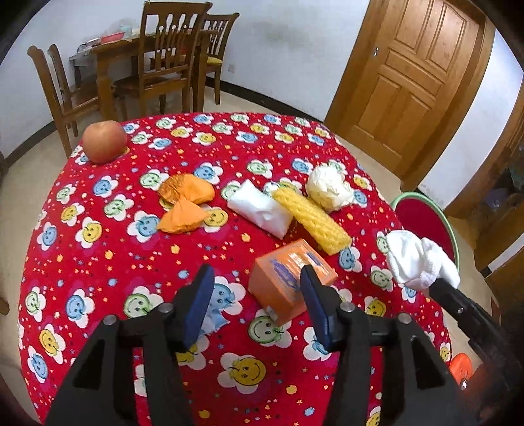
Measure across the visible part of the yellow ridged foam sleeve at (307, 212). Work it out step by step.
Actual span ≈ 8.0 cm
Endpoints: (282, 187), (342, 248)
Span in the image = √((342 − 282)² + (248 − 187)²) = 86 px
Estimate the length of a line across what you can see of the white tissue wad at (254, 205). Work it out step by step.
Actual span ≈ 6.7 cm
Endpoints: (236, 191), (287, 230)
Span in the image = √((287 − 236)² + (230 − 191)²) = 64 px
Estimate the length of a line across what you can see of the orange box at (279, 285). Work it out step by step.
Actual span ≈ 6.1 cm
Endpoints: (260, 304), (315, 251)
Span in the image = √((315 − 260)² + (304 − 251)²) = 76 px
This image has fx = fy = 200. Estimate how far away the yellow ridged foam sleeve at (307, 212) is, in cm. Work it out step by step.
Distance from the camera = focal length × actual span / span in the image = 200 × 8.0 / 86 = 18.6 cm
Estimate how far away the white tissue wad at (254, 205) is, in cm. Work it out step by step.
Distance from the camera = focal length × actual span / span in the image = 200 × 6.7 / 64 = 20.9 cm
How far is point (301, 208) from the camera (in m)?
0.175
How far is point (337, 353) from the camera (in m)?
0.143
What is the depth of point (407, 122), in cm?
121.9
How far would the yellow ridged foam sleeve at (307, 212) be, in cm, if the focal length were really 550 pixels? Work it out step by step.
Distance from the camera = focal length × actual span / span in the image = 550 × 8.0 / 86 = 51.2 cm
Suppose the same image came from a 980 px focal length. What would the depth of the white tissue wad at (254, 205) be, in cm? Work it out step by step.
Distance from the camera = focal length × actual span / span in the image = 980 × 6.7 / 64 = 102.6 cm
